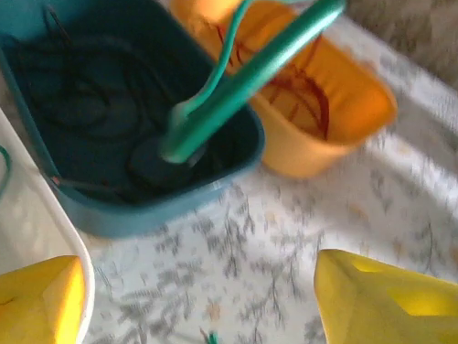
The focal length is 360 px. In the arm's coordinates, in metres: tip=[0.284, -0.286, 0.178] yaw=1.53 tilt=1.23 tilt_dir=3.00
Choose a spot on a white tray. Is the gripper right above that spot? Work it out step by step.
White tray: at (6, 212)
Spot straight below the gripper: below the image
Error right in the image: about -0.093 m
Error up in the image: about 0.093 m
Image right, in the arm's axes = (cos(yaw), sin(yaw)) = (cos(1.53), sin(1.53)) = (0.041, 0.999)
Image up, in the arm's axes = (-sin(yaw), cos(yaw)) = (-0.999, 0.041)
Move = error right * image right + error up * image up = -0.093 * (0.041, 0.999) + 0.093 * (-0.999, 0.041) = (-0.097, -0.089) m
Target = tip + move = (0.284, -0.286) + (-0.097, -0.089) = (0.187, -0.375) m
Distance to move = sqrt((-0.097)^2 + (-0.089)^2) = 0.132 m
Lined up (within 0.02 m)? 0.132 >= 0.02, so no
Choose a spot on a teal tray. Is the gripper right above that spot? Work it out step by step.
Teal tray: at (162, 209)
Spot straight below the gripper: below the image
Error right in the image: about 0.007 m
Error up in the image: about 0.082 m
Image right, in the arm's axes = (cos(yaw), sin(yaw)) = (cos(1.53), sin(1.53)) = (0.041, 0.999)
Image up, in the arm's axes = (-sin(yaw), cos(yaw)) = (-0.999, 0.041)
Move = error right * image right + error up * image up = 0.007 * (0.041, 0.999) + 0.082 * (-0.999, 0.041) = (-0.082, 0.010) m
Target = tip + move = (0.284, -0.286) + (-0.082, 0.010) = (0.202, -0.276) m
Distance to move = sqrt((-0.082)^2 + 0.010^2) = 0.083 m
Lined up (within 0.02 m)? 0.083 >= 0.02, so no
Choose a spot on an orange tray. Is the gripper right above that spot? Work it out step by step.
Orange tray: at (354, 112)
Spot straight below the gripper: below the image
Error right in the image: about 0.221 m
Error up in the image: about 0.258 m
Image right, in the arm's axes = (cos(yaw), sin(yaw)) = (cos(1.53), sin(1.53)) = (0.041, 0.999)
Image up, in the arm's axes = (-sin(yaw), cos(yaw)) = (-0.999, 0.041)
Move = error right * image right + error up * image up = 0.221 * (0.041, 0.999) + 0.258 * (-0.999, 0.041) = (-0.249, 0.231) m
Target = tip + move = (0.284, -0.286) + (-0.249, 0.231) = (0.035, -0.055) m
Distance to move = sqrt((-0.249)^2 + 0.231^2) = 0.340 m
Lined up (within 0.02 m)? 0.340 >= 0.02, so no
